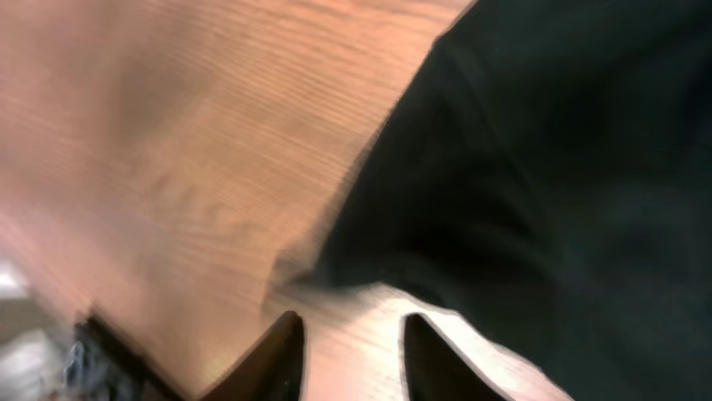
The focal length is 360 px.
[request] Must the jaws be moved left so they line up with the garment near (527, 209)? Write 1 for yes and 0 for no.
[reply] 0
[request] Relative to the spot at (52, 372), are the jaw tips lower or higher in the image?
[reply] higher
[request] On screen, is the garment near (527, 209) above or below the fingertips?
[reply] above
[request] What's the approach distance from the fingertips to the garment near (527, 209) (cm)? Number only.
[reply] 8.8
